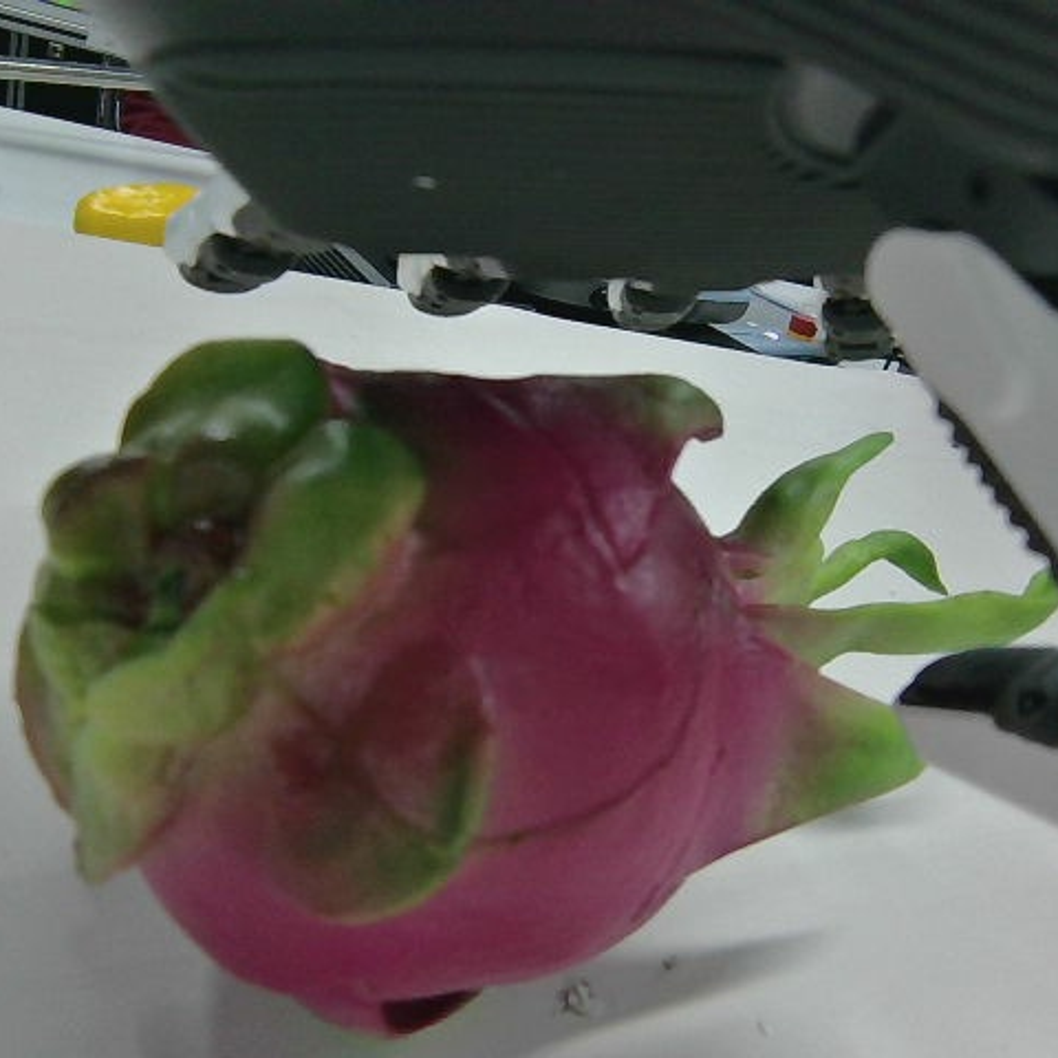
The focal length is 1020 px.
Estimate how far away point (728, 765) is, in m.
0.156
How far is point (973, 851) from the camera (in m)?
0.268
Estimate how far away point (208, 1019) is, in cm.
16.6
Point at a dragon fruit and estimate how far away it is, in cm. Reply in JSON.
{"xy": [400, 666], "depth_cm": 11.7}
